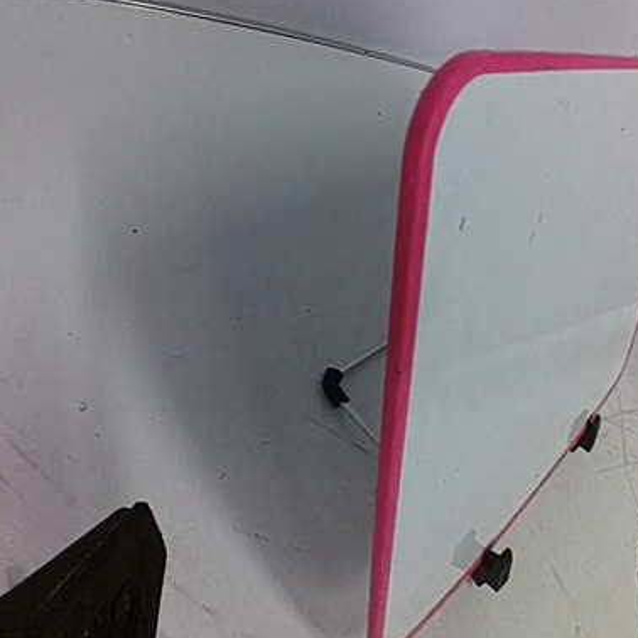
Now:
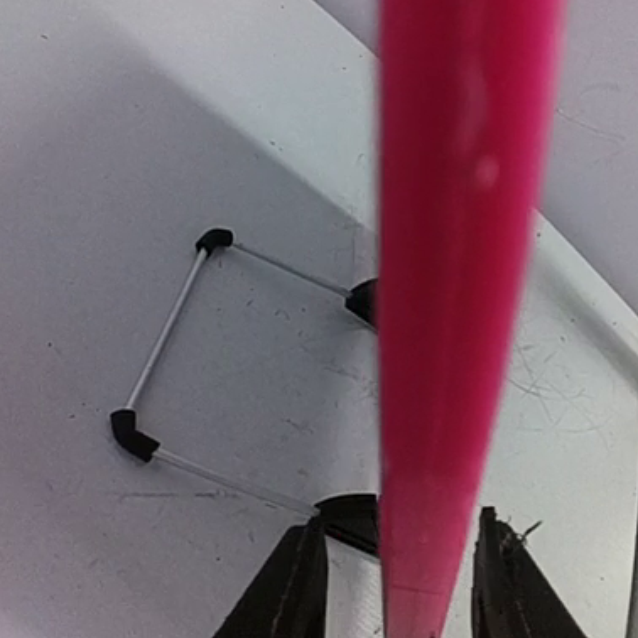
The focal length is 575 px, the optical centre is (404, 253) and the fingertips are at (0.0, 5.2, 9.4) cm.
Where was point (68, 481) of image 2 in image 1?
[278, 391]
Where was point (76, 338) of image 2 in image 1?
[328, 315]
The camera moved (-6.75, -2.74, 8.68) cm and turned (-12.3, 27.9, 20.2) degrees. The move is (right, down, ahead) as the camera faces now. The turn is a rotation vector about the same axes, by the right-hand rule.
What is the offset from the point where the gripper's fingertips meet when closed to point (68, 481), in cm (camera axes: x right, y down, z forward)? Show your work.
Match in image 1: (278, 391)
Lens distortion: too large to triangulate
Depth ≈ 19.4 cm
Right of the camera ≈ -13.7 cm
Down from the camera ≈ 9.3 cm
Offset = (right, down, depth) - fingertips = (-13.7, 9.3, 19.4) - (0.0, 5.2, 9.4) = (-13.7, 4.1, 10.0) cm
Between the fingers? no
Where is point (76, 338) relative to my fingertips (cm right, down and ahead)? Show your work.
Match in image 1: (328, 315)
Lens distortion: too large to triangulate
Depth ≈ 23.9 cm
Right of the camera ≈ -15.4 cm
Down from the camera ≈ 4.0 cm
Offset = (right, down, depth) - fingertips = (-15.4, 4.0, 23.9) - (0.0, 5.2, 9.4) = (-15.4, -1.2, 14.5) cm
Between the fingers? no
